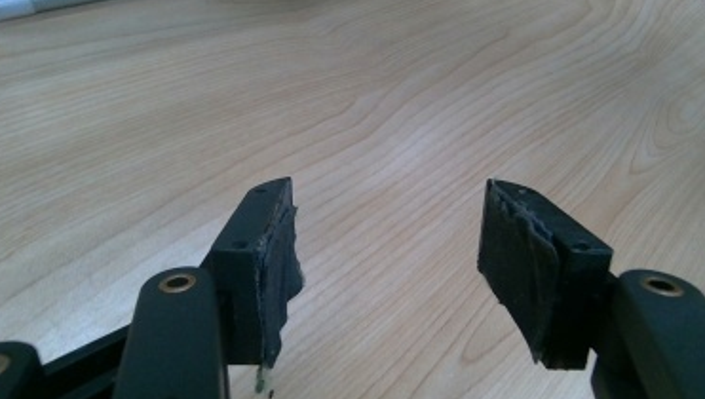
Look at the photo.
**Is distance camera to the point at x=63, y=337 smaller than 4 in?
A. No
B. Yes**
A. No

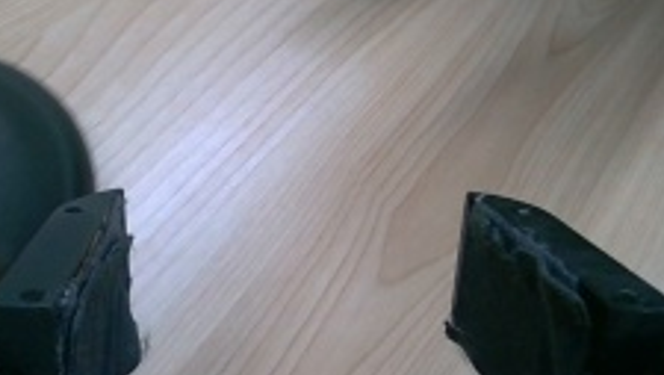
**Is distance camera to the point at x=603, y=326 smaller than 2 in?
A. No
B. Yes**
A. No

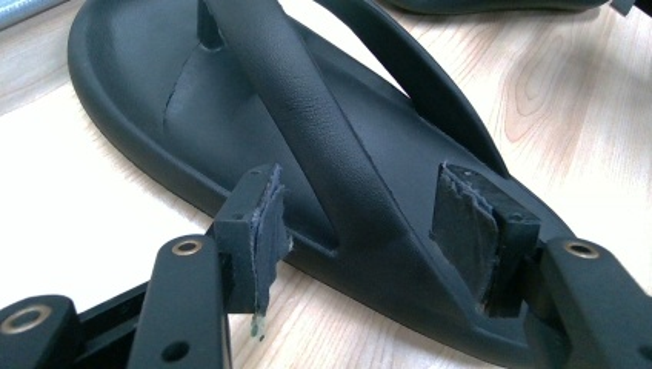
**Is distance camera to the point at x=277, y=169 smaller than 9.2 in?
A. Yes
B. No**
A. Yes

